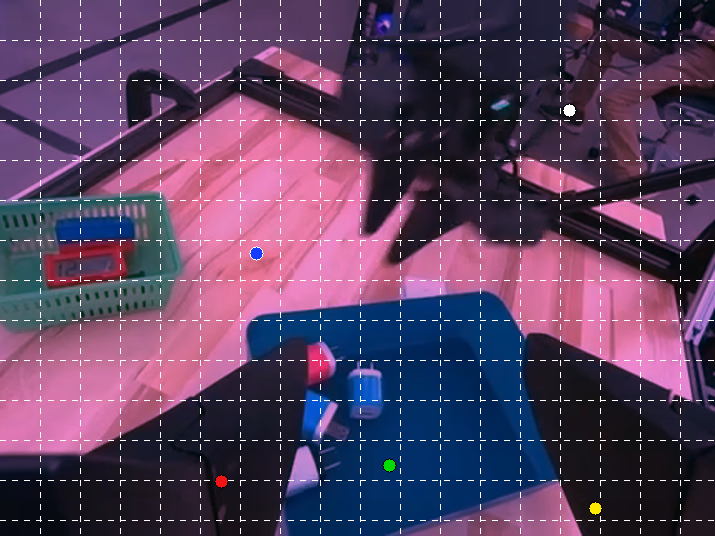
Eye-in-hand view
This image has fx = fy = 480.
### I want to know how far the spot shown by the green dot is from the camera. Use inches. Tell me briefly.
That's 16.1 in.

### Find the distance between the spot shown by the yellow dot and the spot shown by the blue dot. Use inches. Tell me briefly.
About 19.4 in apart.

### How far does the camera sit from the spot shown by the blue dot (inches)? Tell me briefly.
It's roughly 21.4 in from the lens.

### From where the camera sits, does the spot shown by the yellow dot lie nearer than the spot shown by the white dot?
yes

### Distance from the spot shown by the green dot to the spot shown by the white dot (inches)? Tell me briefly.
Approximately 122.7 in.

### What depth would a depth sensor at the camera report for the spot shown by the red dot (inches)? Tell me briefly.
That's 2.5 in.

